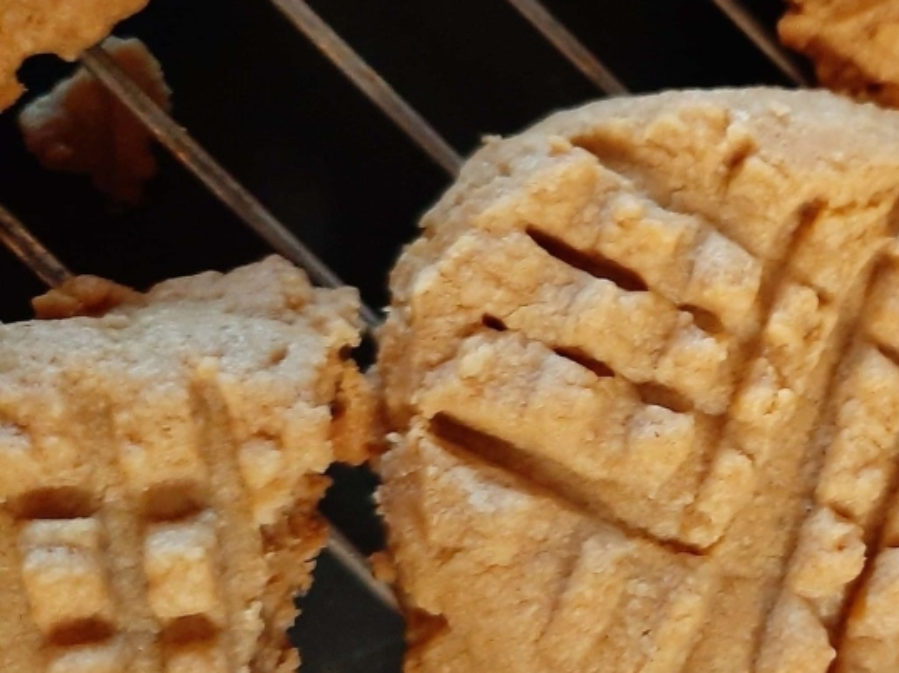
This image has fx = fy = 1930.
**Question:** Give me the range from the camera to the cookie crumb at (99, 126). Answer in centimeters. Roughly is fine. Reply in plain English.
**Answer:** The cookie crumb at (99, 126) sits 17 centimeters from the camera.

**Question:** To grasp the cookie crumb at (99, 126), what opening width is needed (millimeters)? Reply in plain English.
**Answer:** The cookie crumb at (99, 126) measures 13 millimeters across.

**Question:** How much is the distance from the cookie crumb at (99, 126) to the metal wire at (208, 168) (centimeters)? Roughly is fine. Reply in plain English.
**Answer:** Measured point to point, the cookie crumb at (99, 126) and the metal wire at (208, 168) are 1 centimeter apart.

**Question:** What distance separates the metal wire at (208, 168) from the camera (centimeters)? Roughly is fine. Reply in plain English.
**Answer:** The metal wire at (208, 168) sits 17 centimeters from the camera.

